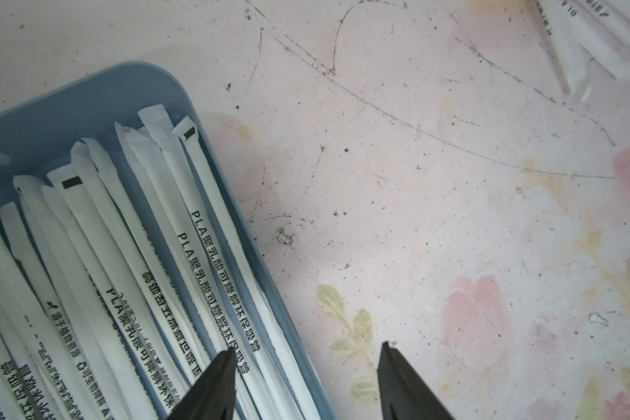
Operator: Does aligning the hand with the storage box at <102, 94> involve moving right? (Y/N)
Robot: N
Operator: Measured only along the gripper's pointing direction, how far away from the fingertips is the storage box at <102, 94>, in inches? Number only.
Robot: 3.4
